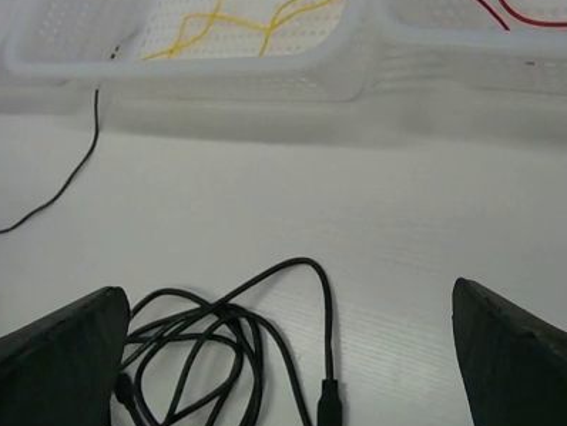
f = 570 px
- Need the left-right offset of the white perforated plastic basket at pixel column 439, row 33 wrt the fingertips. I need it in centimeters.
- Approximately 7.7 cm right.
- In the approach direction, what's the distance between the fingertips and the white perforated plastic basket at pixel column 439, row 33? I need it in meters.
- Something like 0.191 m.
